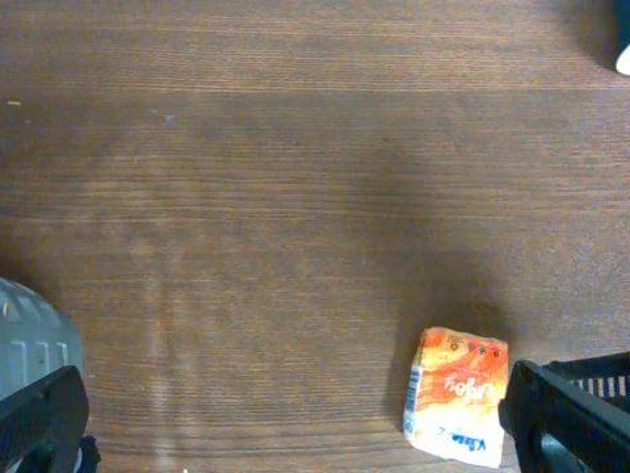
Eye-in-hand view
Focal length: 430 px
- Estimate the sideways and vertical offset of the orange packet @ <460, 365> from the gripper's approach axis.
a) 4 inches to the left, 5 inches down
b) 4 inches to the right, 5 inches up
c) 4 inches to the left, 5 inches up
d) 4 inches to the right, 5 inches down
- d
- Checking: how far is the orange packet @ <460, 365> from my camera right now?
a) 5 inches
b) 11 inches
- b
